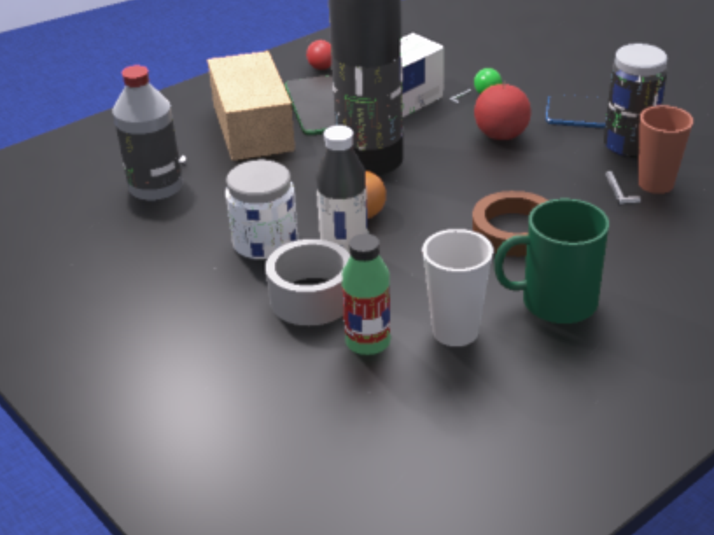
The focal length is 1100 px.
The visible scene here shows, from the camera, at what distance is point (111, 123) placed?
1.572m

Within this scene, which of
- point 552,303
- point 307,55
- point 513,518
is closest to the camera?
point 513,518

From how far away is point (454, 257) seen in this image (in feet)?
3.831

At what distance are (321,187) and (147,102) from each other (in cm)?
26.7

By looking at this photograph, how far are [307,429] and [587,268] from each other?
1.116 feet

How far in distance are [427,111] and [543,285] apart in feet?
1.566

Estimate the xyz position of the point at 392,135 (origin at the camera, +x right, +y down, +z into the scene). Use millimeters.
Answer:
(47, -169, 1420)

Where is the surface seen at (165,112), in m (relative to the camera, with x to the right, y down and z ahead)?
(-0.231, -0.187, 1.362)

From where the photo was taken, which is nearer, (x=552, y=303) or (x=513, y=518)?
(x=513, y=518)

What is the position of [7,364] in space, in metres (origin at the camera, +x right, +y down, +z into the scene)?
(-0.365, 0.102, 1.177)

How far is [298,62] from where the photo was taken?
67.09 inches

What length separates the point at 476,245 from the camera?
3.770ft

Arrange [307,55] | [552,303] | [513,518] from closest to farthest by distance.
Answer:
1. [513,518]
2. [552,303]
3. [307,55]

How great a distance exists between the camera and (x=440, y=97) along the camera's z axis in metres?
1.600

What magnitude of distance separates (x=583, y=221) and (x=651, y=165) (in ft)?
0.712

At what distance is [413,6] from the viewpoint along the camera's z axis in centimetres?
185.3

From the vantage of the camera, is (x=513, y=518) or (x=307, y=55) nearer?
(x=513, y=518)

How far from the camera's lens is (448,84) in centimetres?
163.4

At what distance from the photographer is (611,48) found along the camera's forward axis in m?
1.714

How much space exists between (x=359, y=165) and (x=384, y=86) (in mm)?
187

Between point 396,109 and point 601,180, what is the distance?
0.922 feet

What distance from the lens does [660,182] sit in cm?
137.8
